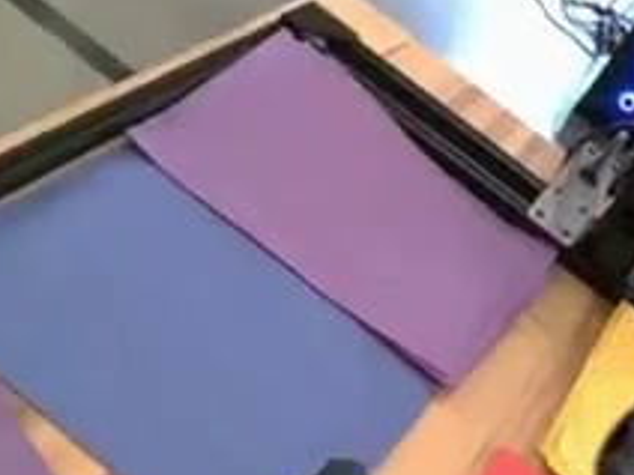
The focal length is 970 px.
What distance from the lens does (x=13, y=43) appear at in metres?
1.973

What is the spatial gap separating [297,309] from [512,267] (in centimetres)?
23.5

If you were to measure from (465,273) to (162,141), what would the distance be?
0.886 ft

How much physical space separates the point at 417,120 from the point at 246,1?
1.527 m

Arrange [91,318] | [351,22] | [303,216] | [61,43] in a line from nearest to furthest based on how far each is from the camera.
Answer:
[91,318] → [303,216] → [351,22] → [61,43]

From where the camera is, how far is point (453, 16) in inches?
109.49

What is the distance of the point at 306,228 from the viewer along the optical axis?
784 millimetres

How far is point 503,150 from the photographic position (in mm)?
940

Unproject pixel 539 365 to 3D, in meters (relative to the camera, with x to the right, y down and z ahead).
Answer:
(0.184, 0.106, 0.781)

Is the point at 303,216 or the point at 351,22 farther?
the point at 351,22

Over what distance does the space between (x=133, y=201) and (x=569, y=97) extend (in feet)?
7.256

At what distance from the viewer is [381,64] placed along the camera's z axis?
3.163ft

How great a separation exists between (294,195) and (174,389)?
23.9cm

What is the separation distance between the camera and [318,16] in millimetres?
995

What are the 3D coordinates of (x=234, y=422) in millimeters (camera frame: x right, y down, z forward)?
(-52, 120, 621)

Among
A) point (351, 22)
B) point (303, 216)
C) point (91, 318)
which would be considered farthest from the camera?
point (351, 22)

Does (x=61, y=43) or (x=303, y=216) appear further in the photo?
(x=61, y=43)

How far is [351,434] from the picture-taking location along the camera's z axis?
652 mm

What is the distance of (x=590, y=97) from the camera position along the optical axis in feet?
8.049

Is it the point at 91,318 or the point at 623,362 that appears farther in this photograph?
the point at 623,362

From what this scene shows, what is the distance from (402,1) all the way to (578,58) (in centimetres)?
60.4

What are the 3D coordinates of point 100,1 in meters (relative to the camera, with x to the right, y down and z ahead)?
(-0.446, -0.488, 2.144)

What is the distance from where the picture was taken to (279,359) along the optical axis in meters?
0.674
